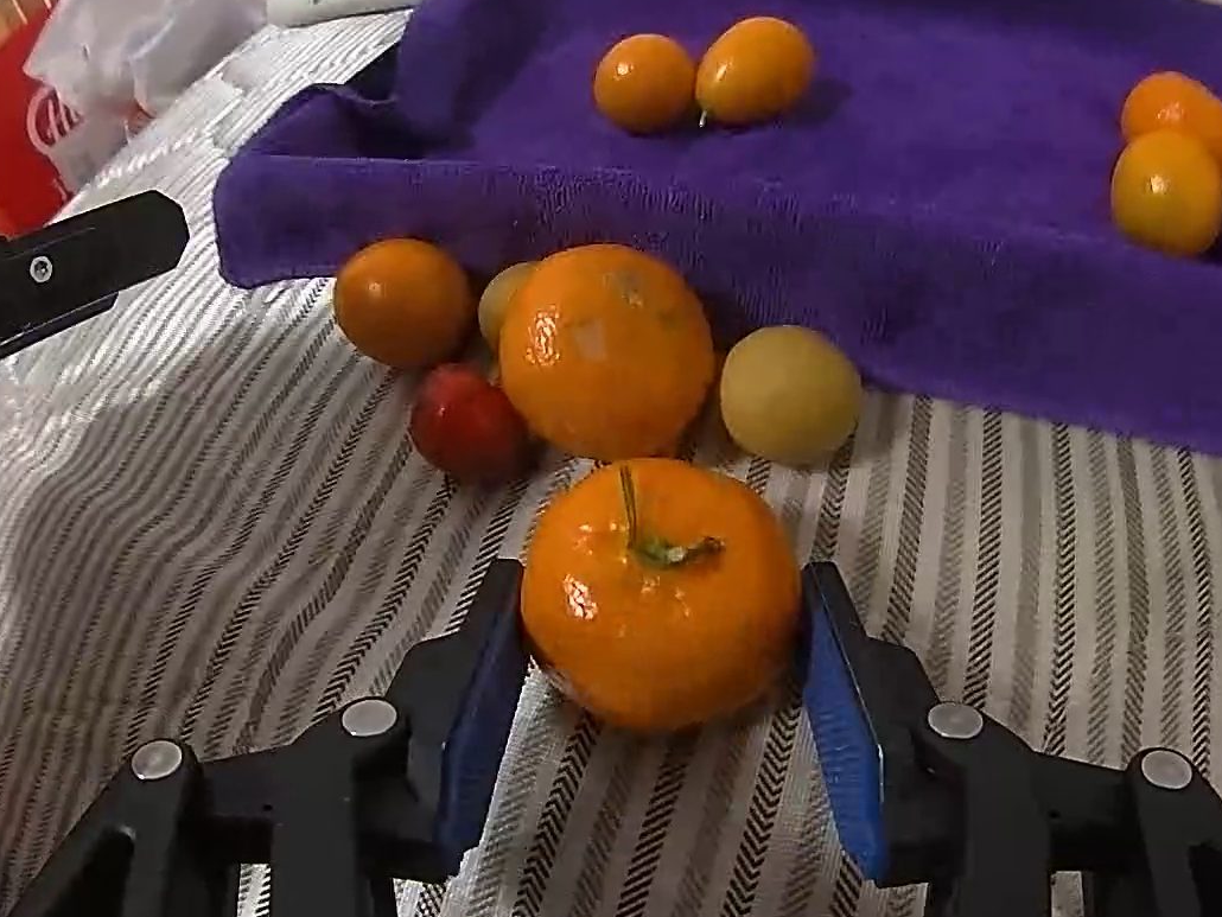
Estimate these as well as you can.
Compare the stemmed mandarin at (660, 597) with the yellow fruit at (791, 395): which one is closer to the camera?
stemmed mandarin
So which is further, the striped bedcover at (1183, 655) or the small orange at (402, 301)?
small orange
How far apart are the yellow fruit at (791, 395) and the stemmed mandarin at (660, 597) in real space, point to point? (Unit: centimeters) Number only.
5.3
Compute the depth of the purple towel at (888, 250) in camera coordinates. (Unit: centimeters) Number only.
13.6
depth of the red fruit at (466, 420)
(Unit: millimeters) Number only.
138
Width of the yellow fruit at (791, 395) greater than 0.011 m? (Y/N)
Y
